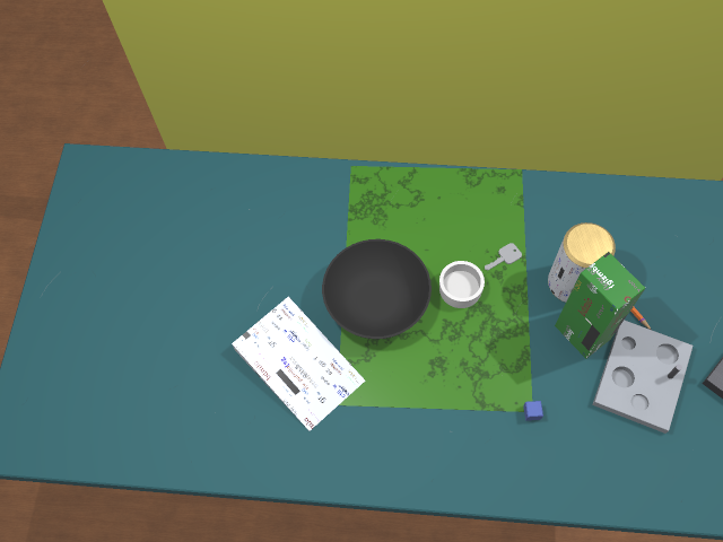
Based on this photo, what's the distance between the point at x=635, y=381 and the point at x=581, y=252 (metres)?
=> 0.19
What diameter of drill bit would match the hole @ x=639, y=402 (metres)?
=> 0.02
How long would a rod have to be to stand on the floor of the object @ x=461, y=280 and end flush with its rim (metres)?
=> 0.02
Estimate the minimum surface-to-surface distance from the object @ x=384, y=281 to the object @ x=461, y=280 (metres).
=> 0.02
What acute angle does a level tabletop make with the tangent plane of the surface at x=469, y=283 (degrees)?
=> 1
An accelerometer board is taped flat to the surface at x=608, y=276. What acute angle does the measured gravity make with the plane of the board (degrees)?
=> 90
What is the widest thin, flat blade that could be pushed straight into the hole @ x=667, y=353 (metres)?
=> 0.03
